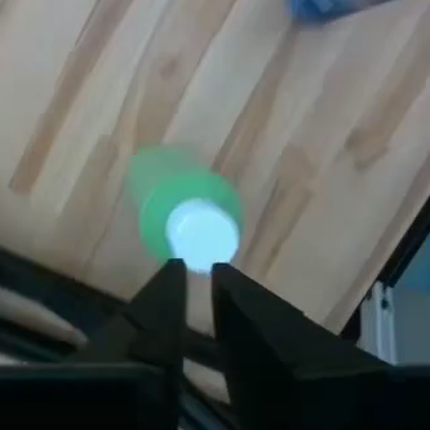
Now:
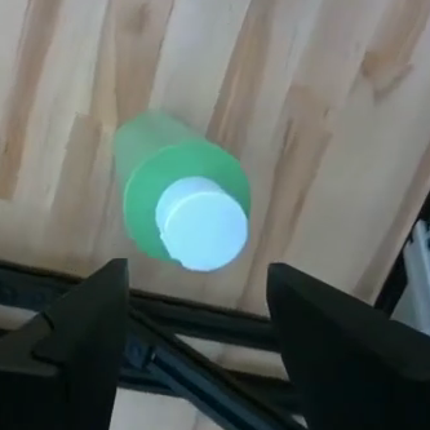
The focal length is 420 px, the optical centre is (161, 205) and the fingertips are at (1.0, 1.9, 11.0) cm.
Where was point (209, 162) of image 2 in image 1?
[217, 190]
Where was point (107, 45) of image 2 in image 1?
[138, 82]
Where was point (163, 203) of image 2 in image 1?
[175, 217]
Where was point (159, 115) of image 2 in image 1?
[173, 148]
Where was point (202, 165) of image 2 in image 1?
[210, 191]
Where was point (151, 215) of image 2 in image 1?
[162, 225]
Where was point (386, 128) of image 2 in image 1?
[361, 196]
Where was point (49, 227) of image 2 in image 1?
[55, 229]
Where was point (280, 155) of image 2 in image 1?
[267, 204]
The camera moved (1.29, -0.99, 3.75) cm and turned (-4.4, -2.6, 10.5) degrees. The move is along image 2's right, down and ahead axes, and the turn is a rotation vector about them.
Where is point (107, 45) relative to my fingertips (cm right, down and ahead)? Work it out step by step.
In image 1: (138, 82)
Lens distortion: small
With the camera's turn undone = (138, 82) rotated by (4.4, 2.6, -10.5) degrees = (131, 51)
Disparity in x = 131 − 107 = 24 px
Pixels from centre = 131 − 161 = -30 px
Depth = (focal length × move right − pixels from centre × move ahead) ÷ disparity = (420 × 1.29 − (-30) × 3.75) ÷ 24 = (541.8 − (-112.5)) ÷ 24 = 654.3 ÷ 24 = 27.3 cm
Right of the camera = (x − centre x) × depth ÷ focal length = (107 − 161) × 27.3 ÷ 420 = -3.5 cm
Down from the camera = (y − centre y) × depth ÷ focal length = (45 − 205) × 27.3 ÷ 420 = -10.4 cm
From the fingertips = (right, down, depth) − fingertips = (-3.5, -10.4, 27.3) − (1.0, 1.9, 11.0) = (-4.5, -12.3, 16.3) cm
Would the fingertips close on that exact spot? no
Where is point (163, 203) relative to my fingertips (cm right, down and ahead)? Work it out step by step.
In image 1: (175, 217)
Lens distortion: small
With the camera's turn undone = (175, 217) rotated by (4.4, 2.6, -10.5) degrees = (193, 180)
Disparity in x = 193 − 163 = 30 px
Pixels from centre = 193 − 161 = 32 px
Depth = (focal length × move right − pixels from centre × move ahead) ÷ disparity = (420 × 1.29 − 32 × 3.75) ÷ 30 = (541.8 − 120) ÷ 30 = 421.8 ÷ 30 = 14.1 cm
Right of the camera = (x − centre x) × depth ÷ focal length = (163 − 161) × 14.1 ÷ 420 = 0.1 cm
Down from the camera = (y − centre y) × depth ÷ focal length = (203 − 205) × 14.1 ÷ 420 = -0.1 cm
From the fingertips = (right, down, depth) − fingertips = (0.1, -0.1, 14.1) − (1.0, 1.9, 11.0) = (-0.9, -2.0, 3.1) cm
Would the fingertips close on that exact spot? no
